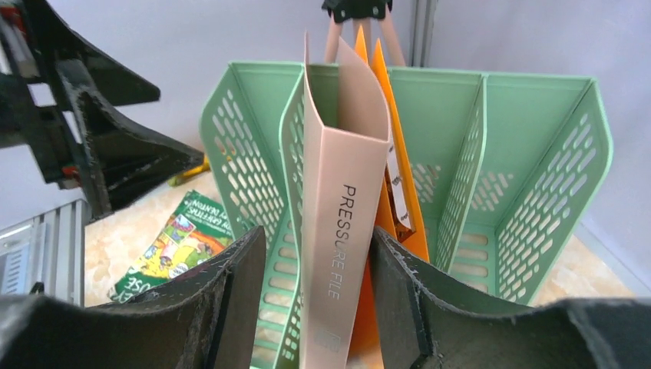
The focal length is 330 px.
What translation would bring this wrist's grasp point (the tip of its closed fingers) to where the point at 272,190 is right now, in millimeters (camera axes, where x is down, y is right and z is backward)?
(-15, -72, -332)

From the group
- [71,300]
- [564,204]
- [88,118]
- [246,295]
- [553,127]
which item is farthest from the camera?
[71,300]

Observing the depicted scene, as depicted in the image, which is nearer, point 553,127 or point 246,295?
point 246,295

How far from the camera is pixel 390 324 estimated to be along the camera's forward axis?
10.1 cm

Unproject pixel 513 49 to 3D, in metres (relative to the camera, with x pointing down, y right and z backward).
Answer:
(-0.201, 0.275, -0.483)

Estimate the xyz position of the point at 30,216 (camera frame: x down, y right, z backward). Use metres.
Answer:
(0.056, -0.555, -0.616)

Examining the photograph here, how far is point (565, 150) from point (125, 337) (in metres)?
0.351

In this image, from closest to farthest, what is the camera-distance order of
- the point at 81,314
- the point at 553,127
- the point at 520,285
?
the point at 81,314 < the point at 553,127 < the point at 520,285

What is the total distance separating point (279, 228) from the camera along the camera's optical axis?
52.4cm

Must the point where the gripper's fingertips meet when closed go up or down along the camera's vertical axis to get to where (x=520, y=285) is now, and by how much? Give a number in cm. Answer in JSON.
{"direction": "down", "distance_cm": 8.5}

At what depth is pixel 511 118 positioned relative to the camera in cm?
31.0

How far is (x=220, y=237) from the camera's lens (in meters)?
0.502

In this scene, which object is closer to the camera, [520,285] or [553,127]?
[553,127]

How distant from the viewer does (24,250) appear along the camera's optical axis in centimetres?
58.0

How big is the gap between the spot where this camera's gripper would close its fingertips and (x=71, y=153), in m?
0.171

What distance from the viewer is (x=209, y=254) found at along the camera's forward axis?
0.491 m

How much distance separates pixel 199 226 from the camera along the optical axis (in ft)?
1.687

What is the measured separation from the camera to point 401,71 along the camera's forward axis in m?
0.298

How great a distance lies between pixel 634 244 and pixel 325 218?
513mm

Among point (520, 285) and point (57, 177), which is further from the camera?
point (520, 285)

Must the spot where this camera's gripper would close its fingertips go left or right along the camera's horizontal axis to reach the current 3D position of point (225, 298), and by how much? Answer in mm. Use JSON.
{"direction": "left", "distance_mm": 22}

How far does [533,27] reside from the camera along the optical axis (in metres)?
0.437

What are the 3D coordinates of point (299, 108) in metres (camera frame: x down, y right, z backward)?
(-0.073, -0.025, -0.310)

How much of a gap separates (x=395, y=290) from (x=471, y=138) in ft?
0.792

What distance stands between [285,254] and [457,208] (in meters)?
0.273

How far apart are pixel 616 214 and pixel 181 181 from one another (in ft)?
2.264

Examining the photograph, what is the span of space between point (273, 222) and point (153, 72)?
299 millimetres
